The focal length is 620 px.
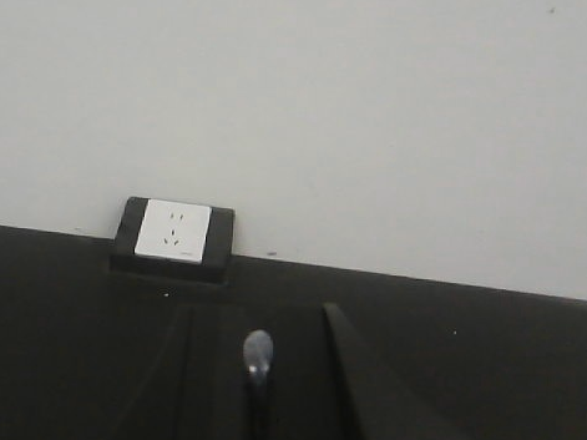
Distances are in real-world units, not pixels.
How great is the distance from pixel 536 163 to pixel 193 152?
443 mm

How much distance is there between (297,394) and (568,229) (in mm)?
836

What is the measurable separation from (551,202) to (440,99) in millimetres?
206

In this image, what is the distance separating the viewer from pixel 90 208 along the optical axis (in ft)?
2.75

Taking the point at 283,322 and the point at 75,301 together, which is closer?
the point at 283,322

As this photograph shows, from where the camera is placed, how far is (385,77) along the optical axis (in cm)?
76.8

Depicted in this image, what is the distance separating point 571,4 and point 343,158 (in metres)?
0.32

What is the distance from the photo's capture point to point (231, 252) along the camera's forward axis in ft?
2.68

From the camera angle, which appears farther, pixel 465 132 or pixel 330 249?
pixel 330 249

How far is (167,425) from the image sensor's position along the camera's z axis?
0.09 meters

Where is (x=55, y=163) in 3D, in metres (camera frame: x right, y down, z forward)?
(-0.322, -0.076, 0.813)

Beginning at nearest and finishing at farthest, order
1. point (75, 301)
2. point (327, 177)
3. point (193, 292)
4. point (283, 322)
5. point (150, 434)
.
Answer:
point (150, 434), point (283, 322), point (75, 301), point (193, 292), point (327, 177)

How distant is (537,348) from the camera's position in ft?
2.44

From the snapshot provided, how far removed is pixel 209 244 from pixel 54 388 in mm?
286

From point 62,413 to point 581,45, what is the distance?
0.70 metres

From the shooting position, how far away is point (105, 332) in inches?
25.43

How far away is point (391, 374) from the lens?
0.317 feet

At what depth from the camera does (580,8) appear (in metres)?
0.74

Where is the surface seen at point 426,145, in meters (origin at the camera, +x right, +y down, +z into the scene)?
(0.171, -0.097, 0.802)

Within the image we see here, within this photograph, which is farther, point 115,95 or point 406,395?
point 115,95

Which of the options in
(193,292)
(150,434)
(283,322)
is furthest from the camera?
(193,292)

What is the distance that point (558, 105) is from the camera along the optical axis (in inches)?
30.78

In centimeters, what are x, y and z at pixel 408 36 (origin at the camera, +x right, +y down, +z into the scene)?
(13.9, -22.3, 74.9)
